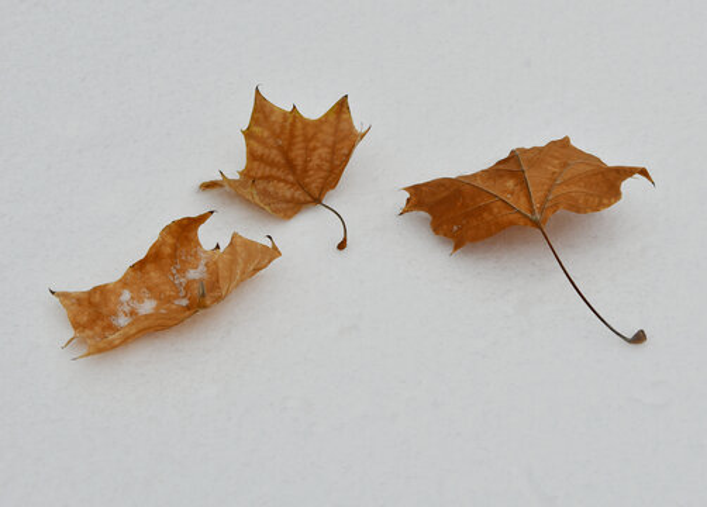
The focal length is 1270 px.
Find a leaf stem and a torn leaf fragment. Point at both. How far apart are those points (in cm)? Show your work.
Leaf stem: at (627, 340), depth ≈ 53.8 cm
Torn leaf fragment: at (162, 285), depth ≈ 56.7 cm
Offset in the image plane ≈ 20.2 cm
Depth offset = 56.7 - 53.8 = 2.9 cm
Distance = sqrt(offset in the image plane^2 + depth offset^2) = sqrt(20.2^2 + 2.9^2) = 20.4 cm
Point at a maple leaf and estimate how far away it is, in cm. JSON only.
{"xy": [523, 196], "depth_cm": 57.6}
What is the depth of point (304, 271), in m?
0.583
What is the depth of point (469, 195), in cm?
57.6
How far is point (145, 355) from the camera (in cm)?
55.4
